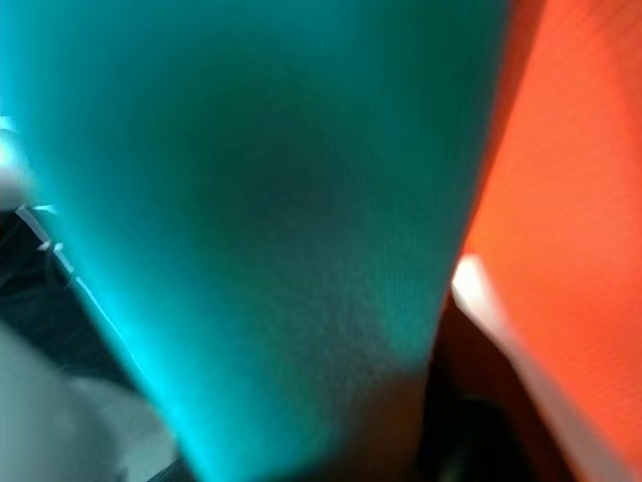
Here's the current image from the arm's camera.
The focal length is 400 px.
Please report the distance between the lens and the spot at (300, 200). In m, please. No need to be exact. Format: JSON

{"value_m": 0.07}

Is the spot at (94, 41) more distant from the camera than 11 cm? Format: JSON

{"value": false}

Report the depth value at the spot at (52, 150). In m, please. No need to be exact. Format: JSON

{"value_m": 0.06}

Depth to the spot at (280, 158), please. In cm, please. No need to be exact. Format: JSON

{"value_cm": 7}

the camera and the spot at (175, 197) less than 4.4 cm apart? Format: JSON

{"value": false}

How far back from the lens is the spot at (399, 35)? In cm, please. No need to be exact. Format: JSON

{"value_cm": 7}

